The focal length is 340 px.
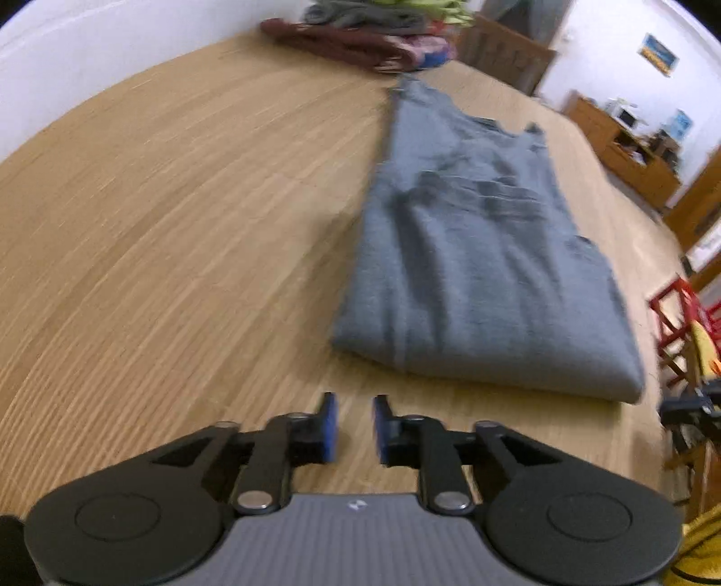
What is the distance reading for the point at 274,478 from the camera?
0.221ft

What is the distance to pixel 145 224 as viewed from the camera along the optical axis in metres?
0.214

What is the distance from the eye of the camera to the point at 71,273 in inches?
7.06

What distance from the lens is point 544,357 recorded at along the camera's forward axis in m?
0.183

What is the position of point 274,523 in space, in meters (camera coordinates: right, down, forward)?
(-0.015, 0.038, 0.053)

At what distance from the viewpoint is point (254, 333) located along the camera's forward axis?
0.190m

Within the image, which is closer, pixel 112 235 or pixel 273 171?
pixel 112 235

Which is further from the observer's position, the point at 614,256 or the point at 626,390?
the point at 614,256

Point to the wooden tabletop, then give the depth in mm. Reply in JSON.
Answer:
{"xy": [180, 189], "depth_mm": 238}

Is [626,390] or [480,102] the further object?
[480,102]

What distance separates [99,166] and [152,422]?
269mm

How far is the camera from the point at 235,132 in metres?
0.295

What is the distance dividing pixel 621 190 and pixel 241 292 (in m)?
4.207

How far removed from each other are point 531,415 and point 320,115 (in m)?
0.368

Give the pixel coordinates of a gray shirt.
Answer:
(473, 270)

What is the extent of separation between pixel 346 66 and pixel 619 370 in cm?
59.5

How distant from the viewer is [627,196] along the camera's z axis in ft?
8.998

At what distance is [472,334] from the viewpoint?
182 mm

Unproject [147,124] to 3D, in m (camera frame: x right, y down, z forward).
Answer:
(-0.240, -0.220, 0.284)
